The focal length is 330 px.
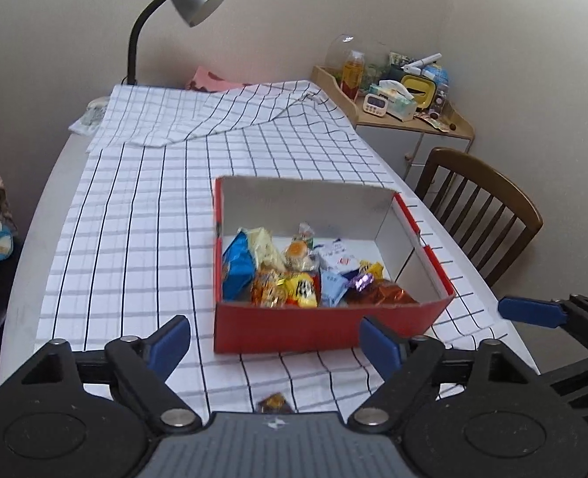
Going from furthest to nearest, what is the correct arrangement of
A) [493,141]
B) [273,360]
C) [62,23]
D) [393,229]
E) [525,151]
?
[493,141] > [525,151] > [62,23] > [393,229] > [273,360]

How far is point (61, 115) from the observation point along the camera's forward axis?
856 mm

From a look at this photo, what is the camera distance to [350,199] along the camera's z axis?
0.50m

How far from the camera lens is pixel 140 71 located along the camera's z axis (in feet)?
2.92

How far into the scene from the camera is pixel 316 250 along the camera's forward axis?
0.50 meters

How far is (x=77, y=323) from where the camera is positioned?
337 mm

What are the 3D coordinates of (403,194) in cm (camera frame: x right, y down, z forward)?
(24.8, -9.9, 71.1)

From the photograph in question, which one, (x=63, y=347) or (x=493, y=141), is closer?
(x=63, y=347)

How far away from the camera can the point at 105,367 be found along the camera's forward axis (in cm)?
8.1

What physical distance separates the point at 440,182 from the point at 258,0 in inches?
34.75

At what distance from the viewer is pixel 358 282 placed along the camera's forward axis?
423 millimetres

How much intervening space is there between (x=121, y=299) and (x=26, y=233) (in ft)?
3.79

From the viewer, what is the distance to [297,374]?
0.36 meters

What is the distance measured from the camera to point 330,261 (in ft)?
1.59

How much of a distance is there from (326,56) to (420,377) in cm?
119.4

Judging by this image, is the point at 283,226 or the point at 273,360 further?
the point at 283,226

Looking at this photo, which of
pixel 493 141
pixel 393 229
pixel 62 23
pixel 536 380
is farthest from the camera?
pixel 493 141

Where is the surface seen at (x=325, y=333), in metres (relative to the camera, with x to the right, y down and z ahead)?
(0.036, 0.104, 0.353)

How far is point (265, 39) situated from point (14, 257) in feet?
3.46

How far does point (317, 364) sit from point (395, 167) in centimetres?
90.5

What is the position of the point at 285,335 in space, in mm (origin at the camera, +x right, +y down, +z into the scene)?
(-9, 104, 344)

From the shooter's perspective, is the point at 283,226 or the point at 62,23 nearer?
the point at 283,226

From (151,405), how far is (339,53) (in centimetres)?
116.0
